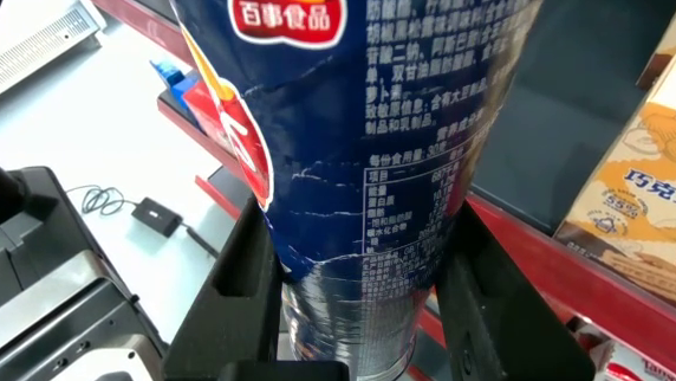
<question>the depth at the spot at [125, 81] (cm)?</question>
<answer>183.6 centimetres</answer>
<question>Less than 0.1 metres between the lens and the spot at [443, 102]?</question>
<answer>Yes</answer>
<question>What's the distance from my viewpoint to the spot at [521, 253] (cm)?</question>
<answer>27.8 centimetres</answer>
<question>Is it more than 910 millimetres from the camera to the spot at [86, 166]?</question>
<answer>Yes</answer>
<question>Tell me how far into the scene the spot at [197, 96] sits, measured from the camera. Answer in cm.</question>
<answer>73.8 centimetres</answer>
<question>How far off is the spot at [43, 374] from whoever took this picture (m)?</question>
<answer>0.374 metres</answer>
